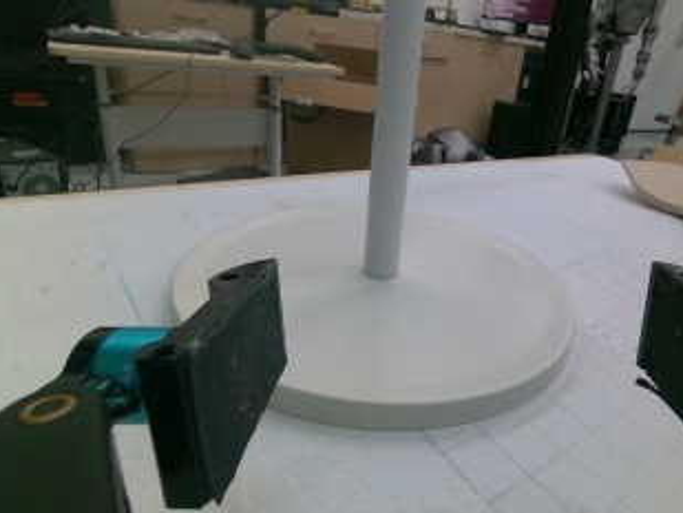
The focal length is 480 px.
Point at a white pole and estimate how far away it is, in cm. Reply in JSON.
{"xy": [385, 217], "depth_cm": 24.2}
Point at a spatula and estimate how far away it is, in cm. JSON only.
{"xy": [677, 189], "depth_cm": 50.3}
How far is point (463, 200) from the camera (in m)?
0.44
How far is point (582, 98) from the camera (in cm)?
377.3
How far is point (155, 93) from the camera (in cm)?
205.4
